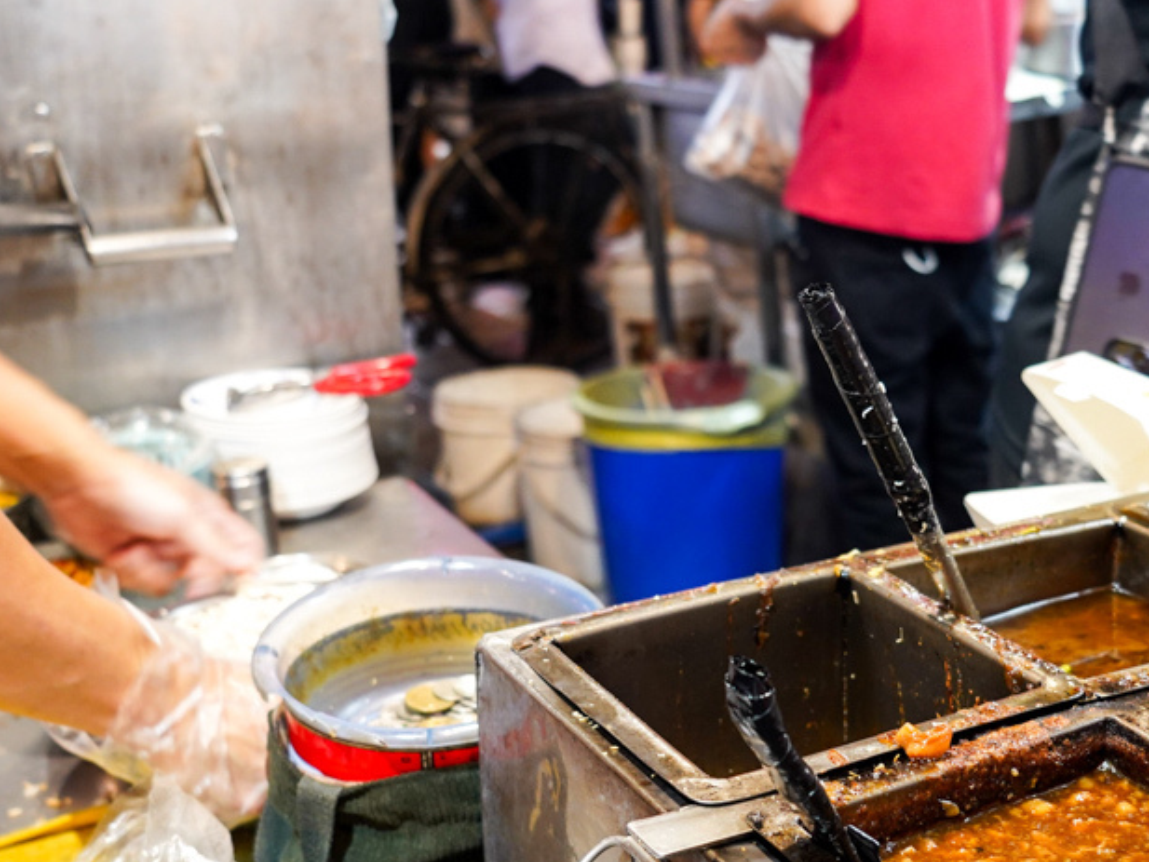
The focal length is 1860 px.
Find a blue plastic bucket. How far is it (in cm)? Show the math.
Pixel: (686, 483)
Edges: (662, 592), (751, 367)
Span in pixels = √((751 − 662)² + (592 − 367)²) = 242 px
Physical span ≈ 31.2 cm
Distance = focal length × physical span / span in pixels = 1860 × 31.2 / 242 = 239.8 cm
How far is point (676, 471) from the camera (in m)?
2.358
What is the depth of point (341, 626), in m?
1.214
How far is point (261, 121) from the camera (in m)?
1.744
